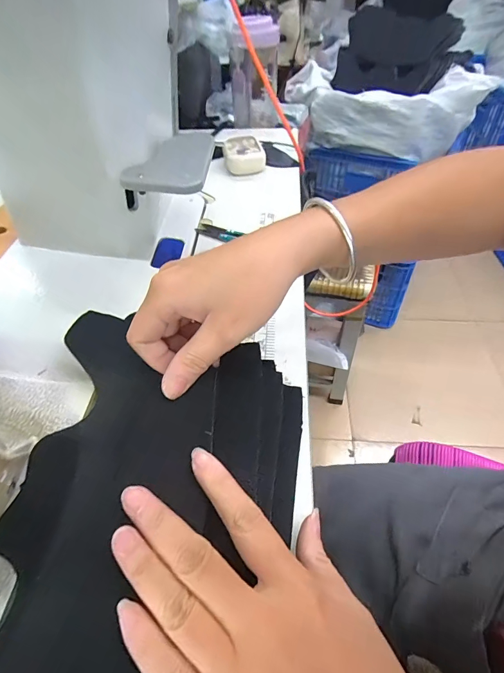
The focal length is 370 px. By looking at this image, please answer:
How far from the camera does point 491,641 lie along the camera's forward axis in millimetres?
240

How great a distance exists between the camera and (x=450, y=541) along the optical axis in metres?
0.357

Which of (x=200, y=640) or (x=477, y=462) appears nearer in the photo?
(x=200, y=640)

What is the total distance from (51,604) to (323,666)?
0.120 meters

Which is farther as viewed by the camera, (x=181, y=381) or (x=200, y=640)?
(x=181, y=381)

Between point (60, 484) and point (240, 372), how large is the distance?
12.2 centimetres

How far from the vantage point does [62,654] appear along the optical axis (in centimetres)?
15.3

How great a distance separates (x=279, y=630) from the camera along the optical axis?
14.2cm

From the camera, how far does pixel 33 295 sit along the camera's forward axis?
0.327m

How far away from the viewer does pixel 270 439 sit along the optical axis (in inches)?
8.91

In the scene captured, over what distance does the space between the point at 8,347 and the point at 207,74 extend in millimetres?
748

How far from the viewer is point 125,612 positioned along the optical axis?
0.155m

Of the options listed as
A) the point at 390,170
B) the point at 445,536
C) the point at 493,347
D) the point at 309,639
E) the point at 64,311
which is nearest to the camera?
the point at 309,639

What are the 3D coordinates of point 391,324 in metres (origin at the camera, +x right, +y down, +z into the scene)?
(0.519, -0.044, 1.375)

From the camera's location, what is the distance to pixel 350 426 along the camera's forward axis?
1102 millimetres

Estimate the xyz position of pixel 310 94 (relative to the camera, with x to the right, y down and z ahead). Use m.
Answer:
(0.159, -0.659, 1.004)

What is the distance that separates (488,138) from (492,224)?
189.4 centimetres

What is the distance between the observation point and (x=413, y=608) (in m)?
0.333

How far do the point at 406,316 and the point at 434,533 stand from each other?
1.103 meters

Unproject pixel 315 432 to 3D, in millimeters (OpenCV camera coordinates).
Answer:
(188, 280, 1082)

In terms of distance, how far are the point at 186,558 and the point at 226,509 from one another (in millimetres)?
28

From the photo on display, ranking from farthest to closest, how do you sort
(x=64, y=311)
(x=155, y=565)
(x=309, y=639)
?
(x=64, y=311) > (x=155, y=565) > (x=309, y=639)

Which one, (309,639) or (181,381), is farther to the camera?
(181,381)
